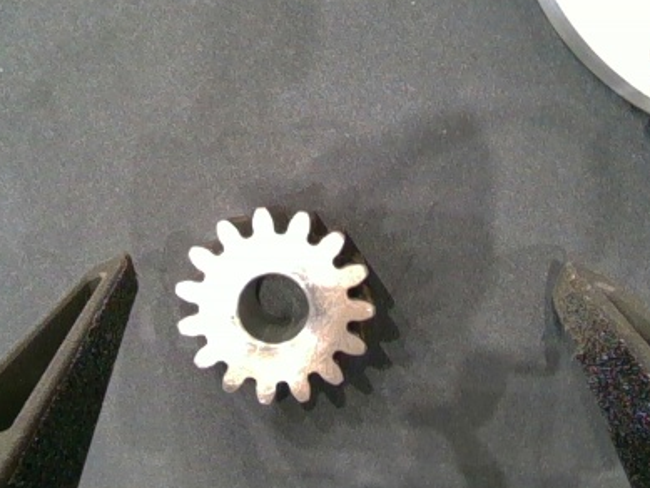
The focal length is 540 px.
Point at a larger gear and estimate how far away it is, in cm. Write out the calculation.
Location: (258, 258)
Edge pixels: (270, 215), (278, 382)
Apparent size = √((278 - 270)² + (382 - 215)²) = 167 px
Real size ≈ 3.5 cm
Distance = focal length · real size / apparent size = 540 · 3.5 / 167 = 11.3 cm
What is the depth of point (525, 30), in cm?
12.5
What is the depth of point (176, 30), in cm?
13.0
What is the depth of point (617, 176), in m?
0.128
